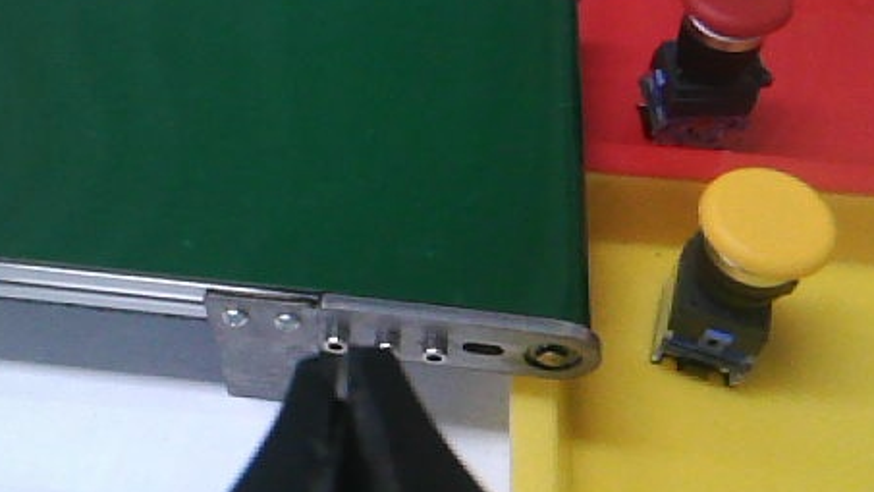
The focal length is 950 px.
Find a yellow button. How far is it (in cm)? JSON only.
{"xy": [764, 220], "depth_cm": 27.8}
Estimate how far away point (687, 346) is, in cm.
31.7
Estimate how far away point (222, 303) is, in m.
0.280
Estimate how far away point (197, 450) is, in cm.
32.0
